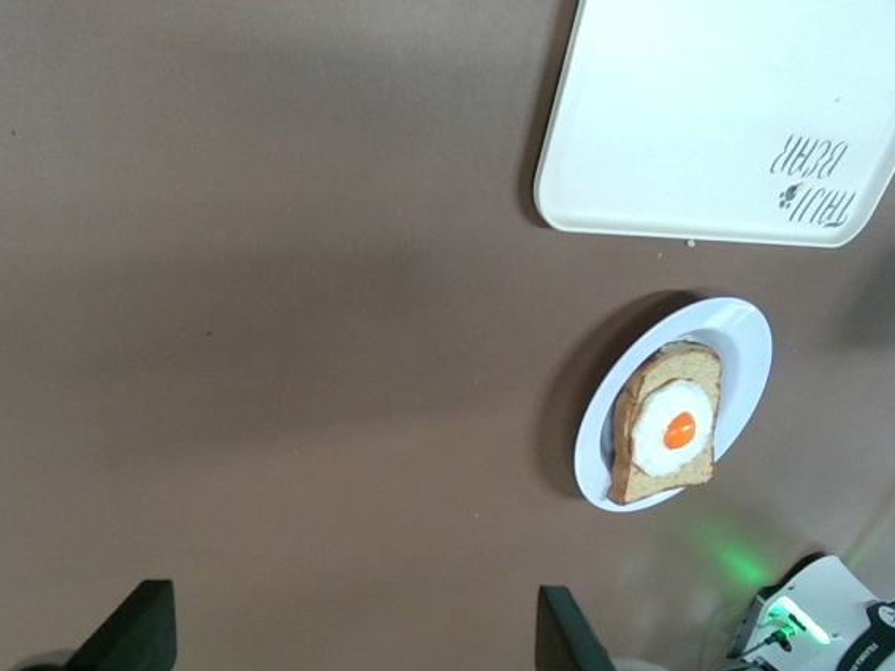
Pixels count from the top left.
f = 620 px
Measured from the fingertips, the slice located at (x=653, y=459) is 45 centimeters away.
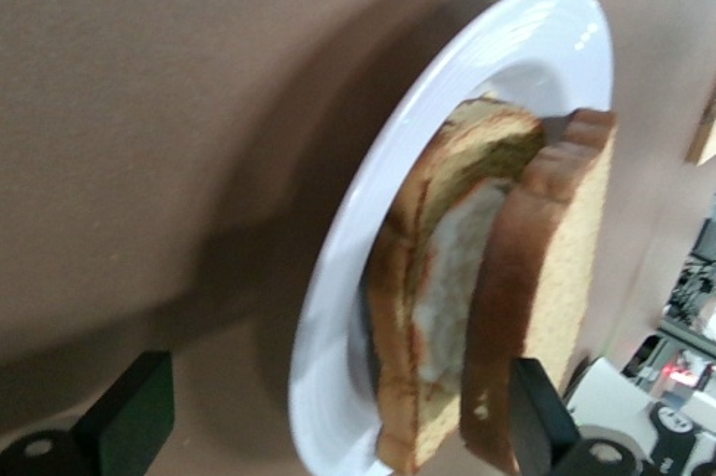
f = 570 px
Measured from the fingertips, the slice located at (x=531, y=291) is 6 centimeters away.
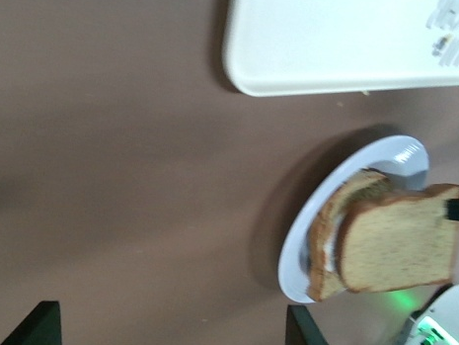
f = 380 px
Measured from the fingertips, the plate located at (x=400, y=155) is 33 centimeters away.
